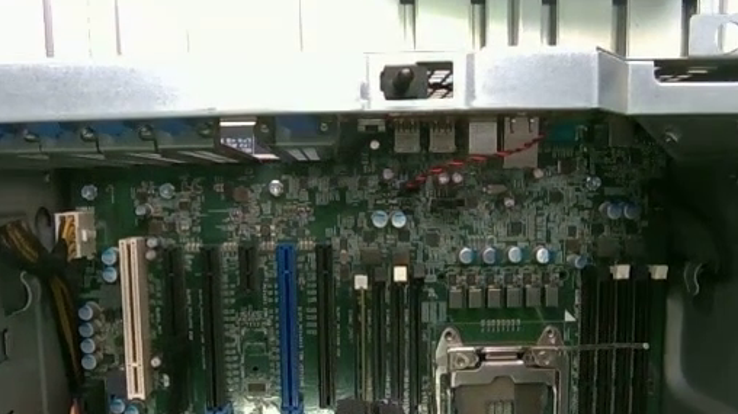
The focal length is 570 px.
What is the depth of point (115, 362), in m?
0.318
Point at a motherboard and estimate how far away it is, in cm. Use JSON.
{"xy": [424, 273], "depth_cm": 29.9}
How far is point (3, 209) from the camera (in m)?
0.258
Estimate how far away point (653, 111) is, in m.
0.173
